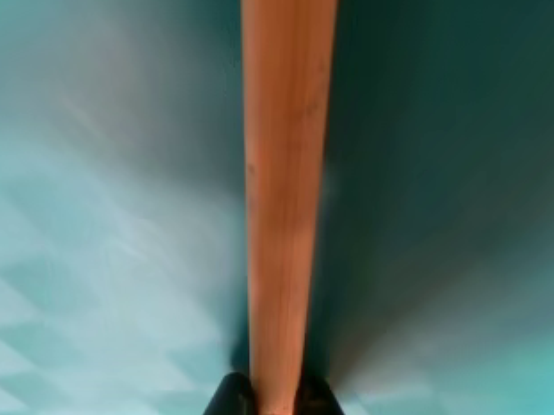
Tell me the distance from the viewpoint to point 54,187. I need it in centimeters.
7.1 centimeters

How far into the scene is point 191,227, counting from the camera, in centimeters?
7.3 centimeters

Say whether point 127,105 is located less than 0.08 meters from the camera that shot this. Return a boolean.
True

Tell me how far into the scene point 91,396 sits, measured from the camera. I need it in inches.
4.3 inches

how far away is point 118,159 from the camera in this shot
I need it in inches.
2.6 inches

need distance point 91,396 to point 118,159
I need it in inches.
2.4 inches

